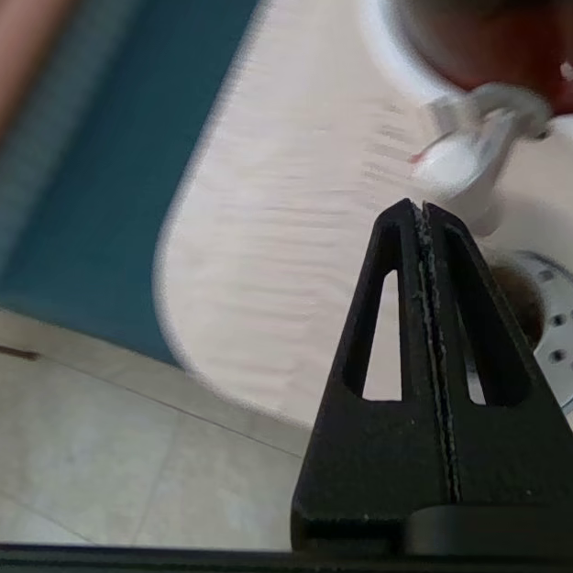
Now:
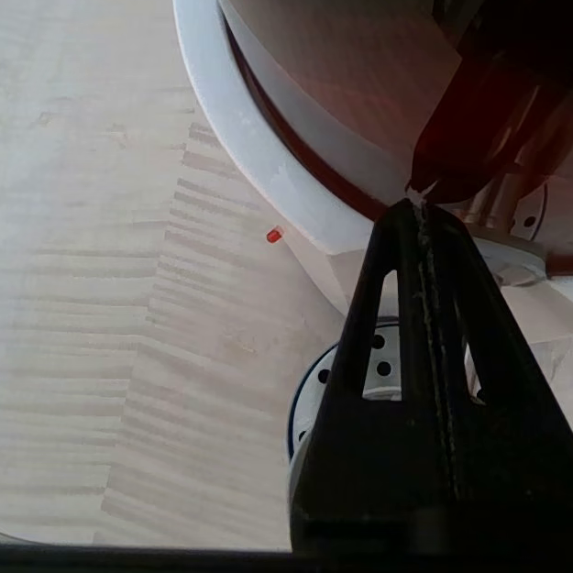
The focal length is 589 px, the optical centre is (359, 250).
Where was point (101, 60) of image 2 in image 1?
[323, 83]
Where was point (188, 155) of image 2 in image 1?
[375, 145]
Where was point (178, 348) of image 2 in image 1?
[352, 279]
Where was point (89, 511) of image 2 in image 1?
[278, 387]
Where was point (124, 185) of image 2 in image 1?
[328, 165]
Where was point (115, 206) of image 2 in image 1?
[320, 179]
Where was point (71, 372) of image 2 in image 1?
[278, 290]
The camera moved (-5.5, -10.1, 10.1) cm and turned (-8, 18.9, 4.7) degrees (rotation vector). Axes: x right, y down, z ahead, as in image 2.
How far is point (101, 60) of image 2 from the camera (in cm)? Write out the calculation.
Match in image 1: (323, 83)
Lens distortion: small
Corrected for the turn = (323, 83) rotated by (8, -18.9, -4.7) degrees = (88, -17)
Disparity in y = -17 - 60 = -77 px
Pixels from centre = -17 - 250 = -267 px
Depth = (focal length * move down - pixels from centre * move ahead) / disparity = (589 * (-10.1) - (-267) * 10.1) / (-77) = (-5948.9 - (-2696.7)) / (-77) = -3252.2 / (-77) = 42.2 cm
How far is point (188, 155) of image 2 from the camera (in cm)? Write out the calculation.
Match in image 1: (375, 145)
Lens distortion: small
Corrected for the turn = (375, 145) rotated by (8, -18.9, -4.7) degrees = (158, 56)
Disparity in y = 56 - 155 = -99 px
Pixels from centre = 56 - 250 = -194 px
Depth = (focal length * move down - pixels from centre * move ahead) / disparity = (589 * (-10.1) - (-194) * 10.1) / (-99) = (-5948.9 - (-1959.4)) / (-99) = -3989.5 / (-99) = 40.3 cm
